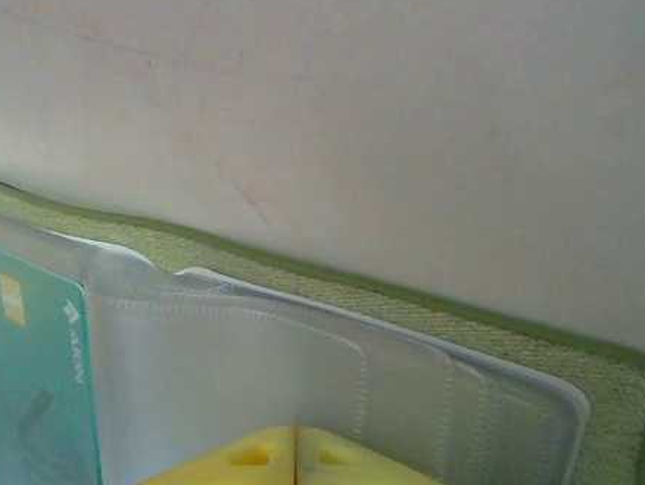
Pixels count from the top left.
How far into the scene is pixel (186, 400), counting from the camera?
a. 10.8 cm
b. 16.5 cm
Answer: a. 10.8 cm
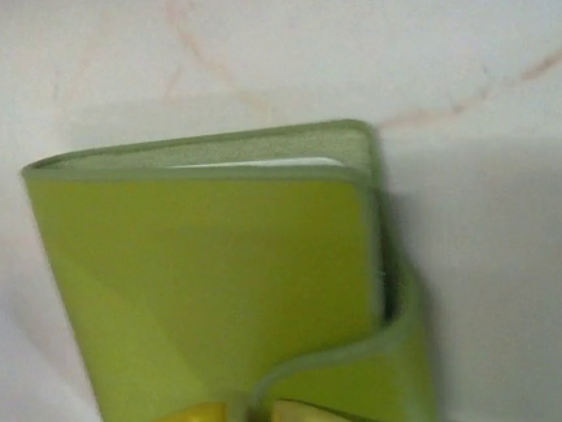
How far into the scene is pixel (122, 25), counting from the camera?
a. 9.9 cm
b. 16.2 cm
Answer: a. 9.9 cm
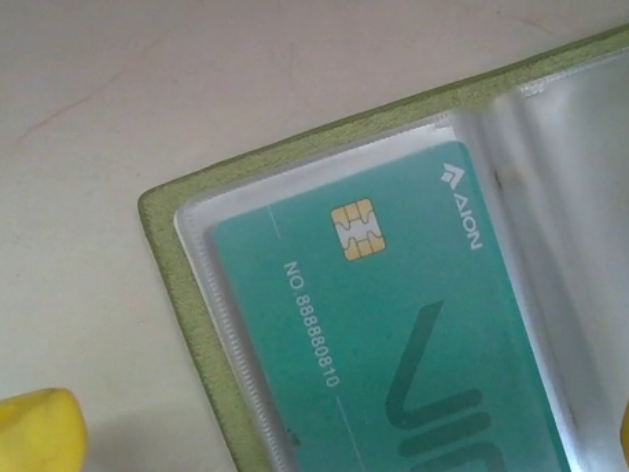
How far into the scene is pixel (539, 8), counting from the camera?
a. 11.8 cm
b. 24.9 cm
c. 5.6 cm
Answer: a. 11.8 cm
